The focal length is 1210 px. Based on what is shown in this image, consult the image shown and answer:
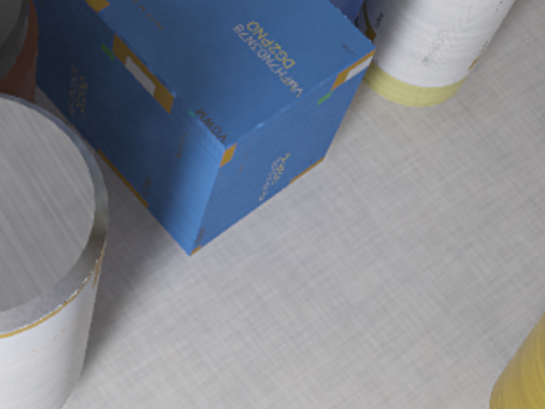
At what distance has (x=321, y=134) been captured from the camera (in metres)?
0.446

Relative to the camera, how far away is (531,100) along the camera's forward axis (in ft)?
1.685

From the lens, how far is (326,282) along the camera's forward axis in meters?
0.454

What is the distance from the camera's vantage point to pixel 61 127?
0.337m

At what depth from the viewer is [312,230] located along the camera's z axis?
1.519 feet

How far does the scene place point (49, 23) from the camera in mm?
426

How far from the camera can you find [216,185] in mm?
401
